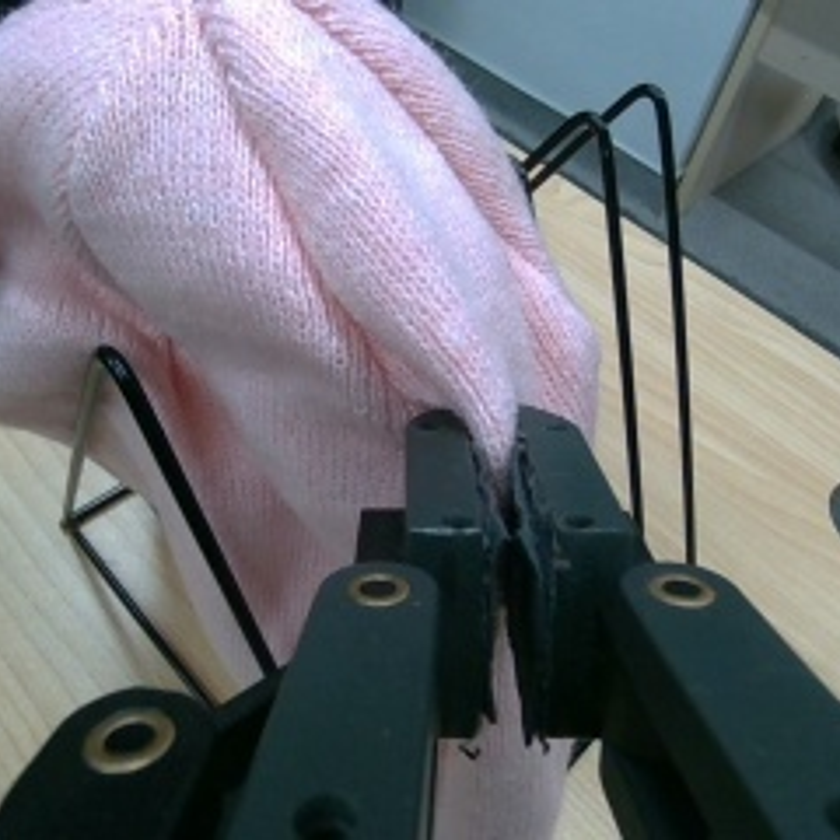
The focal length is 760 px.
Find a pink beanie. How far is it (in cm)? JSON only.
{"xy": [215, 166], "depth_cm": 9.6}
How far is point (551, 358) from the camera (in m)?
0.139
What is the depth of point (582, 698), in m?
0.080
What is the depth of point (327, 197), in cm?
9.4
